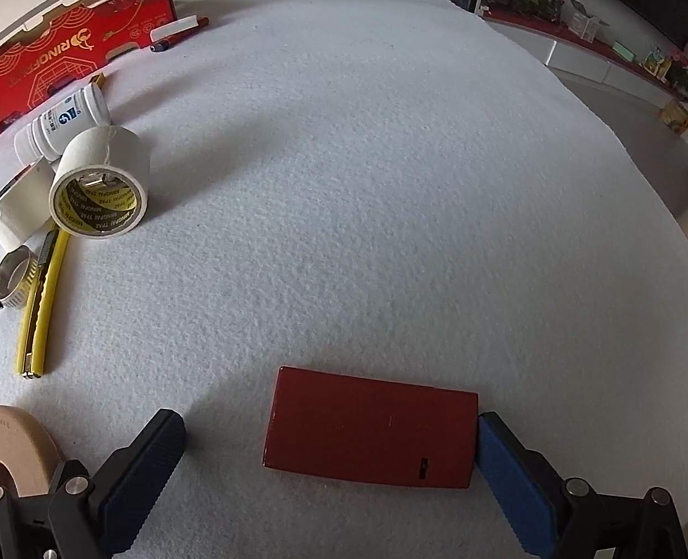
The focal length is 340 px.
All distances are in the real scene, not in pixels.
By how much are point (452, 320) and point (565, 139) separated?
0.608ft

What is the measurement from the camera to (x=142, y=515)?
0.063m

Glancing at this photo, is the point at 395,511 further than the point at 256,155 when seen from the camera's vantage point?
No

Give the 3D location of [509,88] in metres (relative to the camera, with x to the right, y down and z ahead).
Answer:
(0.134, -0.158, 0.222)

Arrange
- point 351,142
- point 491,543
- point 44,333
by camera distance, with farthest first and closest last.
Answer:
point 351,142 > point 44,333 > point 491,543

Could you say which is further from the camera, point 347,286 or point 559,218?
point 559,218

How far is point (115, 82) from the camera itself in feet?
0.718

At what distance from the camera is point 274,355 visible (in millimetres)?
116

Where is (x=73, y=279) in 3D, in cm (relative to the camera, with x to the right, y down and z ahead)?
(-12.9, -0.4, 12.6)

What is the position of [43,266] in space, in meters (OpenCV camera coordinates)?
(-0.148, -0.012, 0.121)

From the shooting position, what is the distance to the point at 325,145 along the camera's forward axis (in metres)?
0.168

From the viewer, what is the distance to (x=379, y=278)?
0.133 metres

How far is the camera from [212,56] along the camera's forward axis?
0.227 m

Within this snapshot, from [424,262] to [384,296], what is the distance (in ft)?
0.078

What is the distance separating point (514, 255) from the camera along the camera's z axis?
0.143 m

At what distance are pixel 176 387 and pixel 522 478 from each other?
0.115m

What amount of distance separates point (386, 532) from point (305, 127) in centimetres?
19.1

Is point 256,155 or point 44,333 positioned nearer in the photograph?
point 44,333

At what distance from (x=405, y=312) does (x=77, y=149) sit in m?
0.153

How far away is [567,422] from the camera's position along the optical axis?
107 mm

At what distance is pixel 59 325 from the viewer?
0.379ft

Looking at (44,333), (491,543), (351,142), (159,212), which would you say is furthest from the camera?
(351,142)

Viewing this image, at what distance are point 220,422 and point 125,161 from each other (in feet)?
0.362
